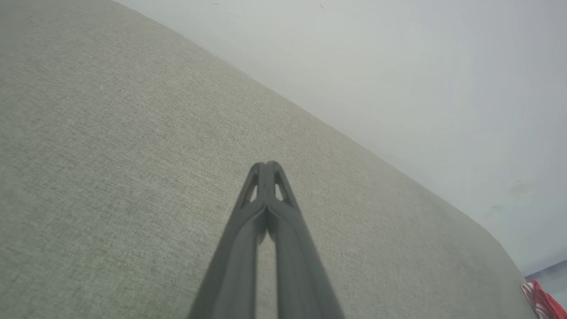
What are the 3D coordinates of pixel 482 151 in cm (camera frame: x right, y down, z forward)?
(57.1, -2.3, 69.3)

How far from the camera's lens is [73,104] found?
202mm

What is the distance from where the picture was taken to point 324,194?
30.6 centimetres

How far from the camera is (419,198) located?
466mm

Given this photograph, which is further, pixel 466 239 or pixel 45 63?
pixel 466 239

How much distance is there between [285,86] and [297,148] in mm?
345

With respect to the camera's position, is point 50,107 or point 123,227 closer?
point 123,227

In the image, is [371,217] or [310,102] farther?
[310,102]

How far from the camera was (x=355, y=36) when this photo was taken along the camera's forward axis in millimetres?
557

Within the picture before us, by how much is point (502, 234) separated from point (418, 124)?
608 mm

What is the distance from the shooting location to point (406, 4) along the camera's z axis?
1.673ft

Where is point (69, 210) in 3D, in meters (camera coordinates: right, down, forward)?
(-0.141, 0.034, 0.155)

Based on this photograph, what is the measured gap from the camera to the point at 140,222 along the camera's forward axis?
0.173 m

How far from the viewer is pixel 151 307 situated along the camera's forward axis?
0.150 m

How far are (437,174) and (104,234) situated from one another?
0.840m

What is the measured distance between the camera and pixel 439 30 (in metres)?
0.531

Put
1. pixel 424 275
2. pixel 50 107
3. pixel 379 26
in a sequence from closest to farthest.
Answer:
pixel 50 107
pixel 424 275
pixel 379 26

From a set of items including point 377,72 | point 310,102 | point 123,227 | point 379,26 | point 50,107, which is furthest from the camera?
point 310,102

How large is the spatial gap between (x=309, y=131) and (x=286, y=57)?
28.4 centimetres

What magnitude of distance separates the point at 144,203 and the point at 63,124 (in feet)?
0.311

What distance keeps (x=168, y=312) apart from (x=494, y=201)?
3.276 feet

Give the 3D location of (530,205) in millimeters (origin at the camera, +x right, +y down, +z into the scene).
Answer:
(817, 154, 789)

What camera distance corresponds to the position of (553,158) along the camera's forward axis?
682 millimetres
